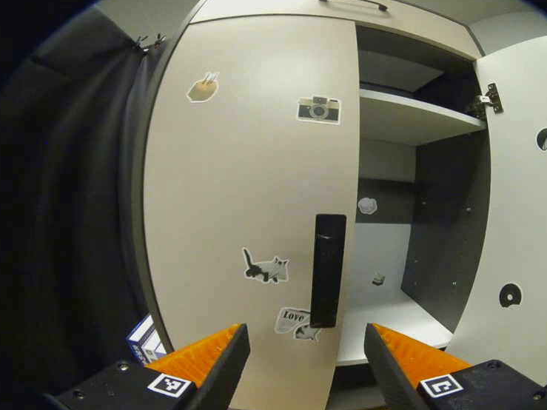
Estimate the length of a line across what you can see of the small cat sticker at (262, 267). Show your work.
Real span ≈ 4.9 cm
Edges: (246, 263), (287, 274)
Apparent span = √((287 - 246)² + (274 - 263)²) = 42 px
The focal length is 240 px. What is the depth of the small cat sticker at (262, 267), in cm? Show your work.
Depth = focal length × real span / apparent span = 240 × 4.9 / 42 = 28.0 cm
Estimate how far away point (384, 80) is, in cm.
45.1
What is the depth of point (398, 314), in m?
0.467
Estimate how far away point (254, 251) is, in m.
0.255
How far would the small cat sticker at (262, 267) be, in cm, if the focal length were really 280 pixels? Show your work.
Depth = focal length × real span / apparent span = 280 × 4.9 / 42 = 32.7 cm
